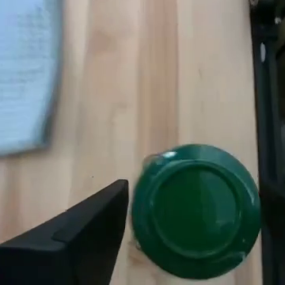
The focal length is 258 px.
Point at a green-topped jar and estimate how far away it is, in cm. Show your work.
Location: (195, 210)
Edges: (131, 211), (260, 211)
Apparent size = 260 - 131 = 129 px
True size ≈ 4.4 cm
Distance from the camera = focal length · true size / apparent size = 258 · 4.4 / 129 = 8.8 cm
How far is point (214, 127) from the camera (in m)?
0.21
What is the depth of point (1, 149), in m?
0.18
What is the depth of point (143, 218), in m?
0.09
